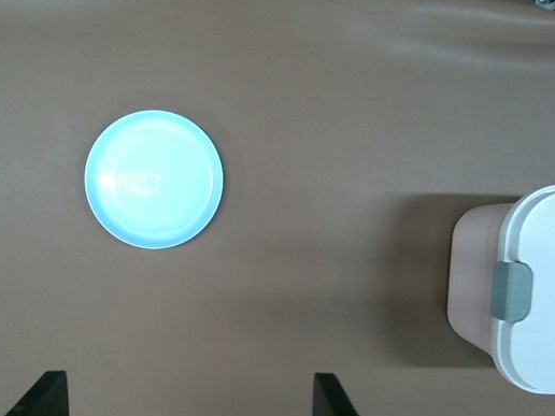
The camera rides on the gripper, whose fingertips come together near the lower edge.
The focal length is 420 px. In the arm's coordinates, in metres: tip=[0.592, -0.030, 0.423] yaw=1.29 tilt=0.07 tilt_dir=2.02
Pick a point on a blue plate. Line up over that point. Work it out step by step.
Blue plate: pixel (154, 169)
Going straight down, the gripper lands at: (193, 270)
Offset right in the picture ≈ -0.050 m
Offset up in the picture ≈ 0.143 m
Picture right, in the arm's axes = (cos(yaw), sin(yaw)) = (cos(1.29), sin(1.29)) = (0.277, 0.961)
Picture up, in the arm's axes = (-sin(yaw), cos(yaw)) = (-0.961, 0.277)
Move = offset right · picture right + offset up · picture up = -0.050 · (0.277, 0.961) + 0.143 · (-0.961, 0.277) = (-0.151, -0.008) m
Goal = tip + move = (0.592, -0.030) + (-0.151, -0.008) = (0.441, -0.038) m
Length of the move = √((-0.151)² + (-0.008)²) = 0.151 m
Lined up already (within 0.02 m)? 0.151 ≥ 0.02, so no
